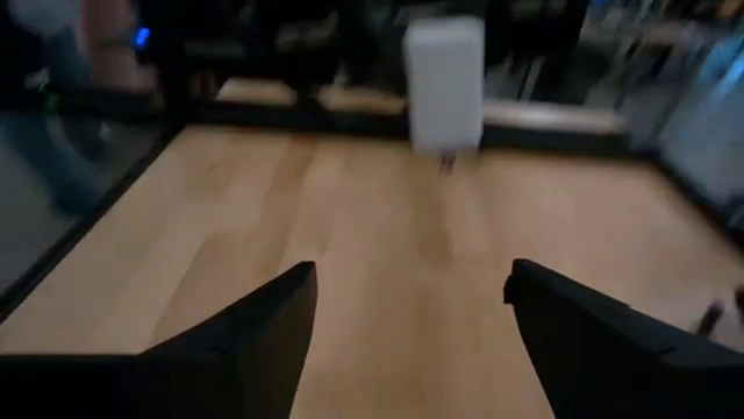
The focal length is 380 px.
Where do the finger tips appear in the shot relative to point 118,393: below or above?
Above.
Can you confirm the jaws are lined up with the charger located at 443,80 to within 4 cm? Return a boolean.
False
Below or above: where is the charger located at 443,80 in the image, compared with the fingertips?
Above.
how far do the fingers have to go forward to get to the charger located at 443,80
Roughly 5.5 cm.
